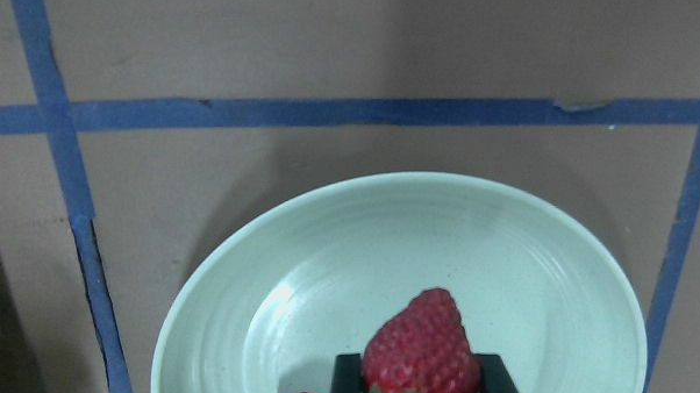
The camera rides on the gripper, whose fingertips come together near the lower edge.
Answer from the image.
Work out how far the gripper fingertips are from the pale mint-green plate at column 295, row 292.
About 7.1 cm
